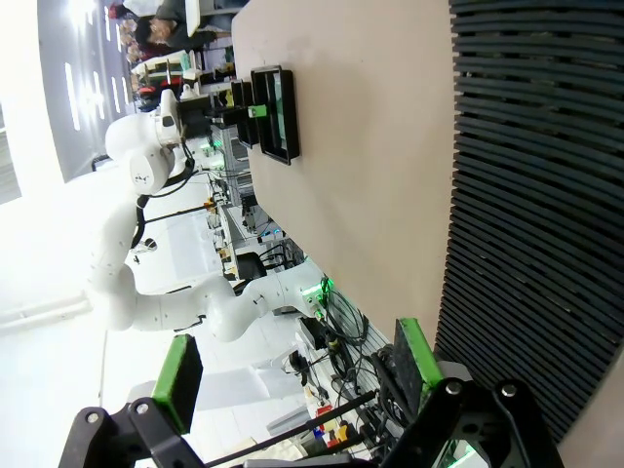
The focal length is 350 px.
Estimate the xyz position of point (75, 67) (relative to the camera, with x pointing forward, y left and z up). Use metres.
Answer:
(3.783, 3.373, 2.480)

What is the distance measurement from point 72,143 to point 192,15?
10.627 feet

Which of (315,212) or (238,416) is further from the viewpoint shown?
(238,416)

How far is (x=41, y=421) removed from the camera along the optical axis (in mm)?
2489

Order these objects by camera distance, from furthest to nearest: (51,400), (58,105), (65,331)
(65,331), (58,105), (51,400)

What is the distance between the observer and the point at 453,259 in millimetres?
307

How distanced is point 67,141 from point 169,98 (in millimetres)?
4139

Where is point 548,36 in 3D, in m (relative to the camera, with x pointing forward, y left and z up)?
(0.156, -0.145, 0.126)

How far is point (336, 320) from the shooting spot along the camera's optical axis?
3.686 feet

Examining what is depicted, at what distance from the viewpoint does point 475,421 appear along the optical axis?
0.090 meters

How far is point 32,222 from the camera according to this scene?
3268 millimetres

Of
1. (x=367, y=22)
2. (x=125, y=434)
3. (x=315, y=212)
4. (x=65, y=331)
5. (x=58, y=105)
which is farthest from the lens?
(x=65, y=331)

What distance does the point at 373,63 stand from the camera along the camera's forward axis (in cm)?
36.4

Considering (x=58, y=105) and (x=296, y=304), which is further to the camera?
(x=58, y=105)

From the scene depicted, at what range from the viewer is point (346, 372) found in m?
1.154

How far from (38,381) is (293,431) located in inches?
151.74

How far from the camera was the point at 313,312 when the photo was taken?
1.143 m

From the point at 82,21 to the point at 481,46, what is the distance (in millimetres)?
6177

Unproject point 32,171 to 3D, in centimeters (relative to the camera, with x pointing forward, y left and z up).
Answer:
(306.4, 318.4, 80.7)

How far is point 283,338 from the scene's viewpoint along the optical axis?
364.8 cm

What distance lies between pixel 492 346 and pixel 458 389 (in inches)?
9.01

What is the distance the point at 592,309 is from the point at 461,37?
216mm

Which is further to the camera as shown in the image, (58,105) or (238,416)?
(58,105)
